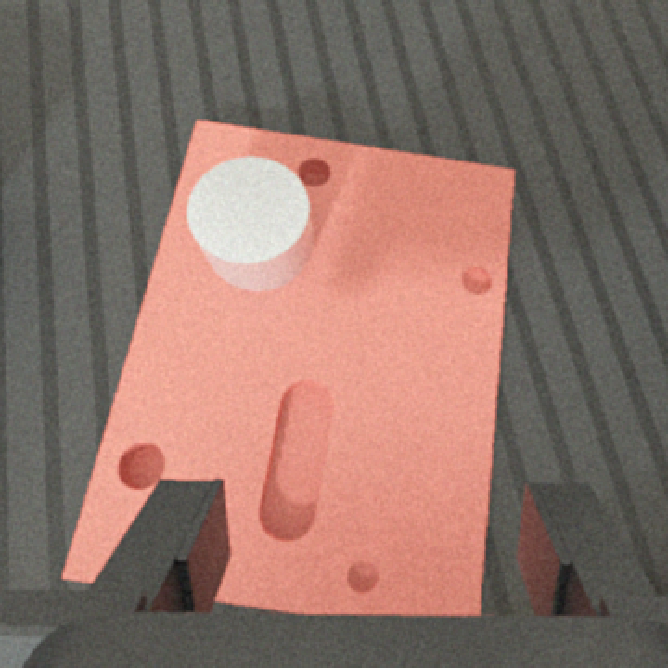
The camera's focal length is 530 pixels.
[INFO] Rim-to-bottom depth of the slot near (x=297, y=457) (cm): 0.8 cm
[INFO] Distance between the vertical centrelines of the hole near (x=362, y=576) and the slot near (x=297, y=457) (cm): 4.7 cm
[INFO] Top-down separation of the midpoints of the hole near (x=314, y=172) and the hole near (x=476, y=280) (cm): 8.4 cm
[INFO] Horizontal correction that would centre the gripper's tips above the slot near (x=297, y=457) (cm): 3.1 cm
